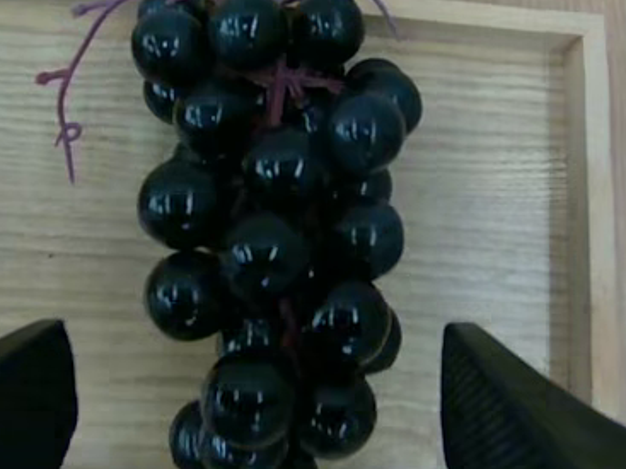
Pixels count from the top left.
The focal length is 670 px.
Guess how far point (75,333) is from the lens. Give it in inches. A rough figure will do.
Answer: 8 inches
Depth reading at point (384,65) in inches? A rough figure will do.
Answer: 7 inches
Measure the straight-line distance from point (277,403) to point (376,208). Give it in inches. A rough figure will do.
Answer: 2 inches
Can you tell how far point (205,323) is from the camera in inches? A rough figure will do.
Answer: 6 inches
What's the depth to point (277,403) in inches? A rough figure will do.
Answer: 6 inches
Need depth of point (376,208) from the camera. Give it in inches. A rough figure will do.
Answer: 6 inches
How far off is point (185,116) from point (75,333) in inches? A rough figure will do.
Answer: 3 inches
